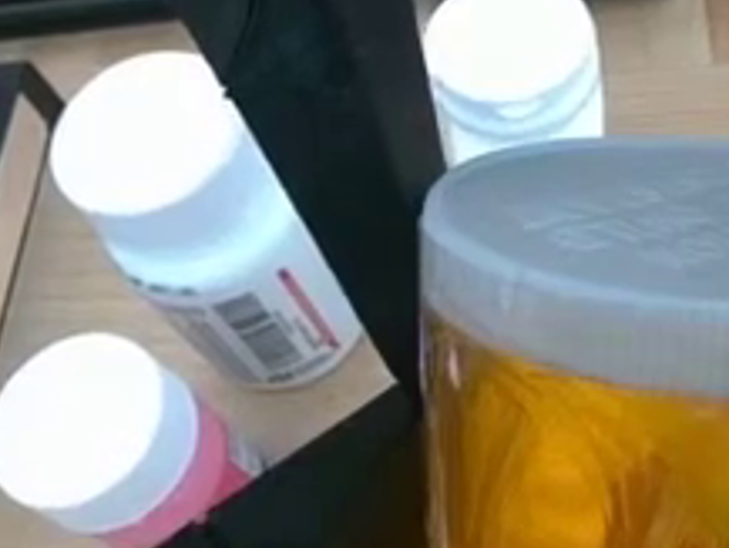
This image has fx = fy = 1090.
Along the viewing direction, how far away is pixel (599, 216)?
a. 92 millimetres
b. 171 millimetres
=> a
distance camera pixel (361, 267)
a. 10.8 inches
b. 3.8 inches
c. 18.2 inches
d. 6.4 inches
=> b
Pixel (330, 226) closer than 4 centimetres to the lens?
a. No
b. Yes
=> a
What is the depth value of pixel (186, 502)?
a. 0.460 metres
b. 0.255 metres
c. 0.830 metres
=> b
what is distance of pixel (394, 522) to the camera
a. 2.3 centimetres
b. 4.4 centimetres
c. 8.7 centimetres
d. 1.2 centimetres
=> c
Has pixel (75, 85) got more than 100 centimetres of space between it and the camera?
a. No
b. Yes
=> a
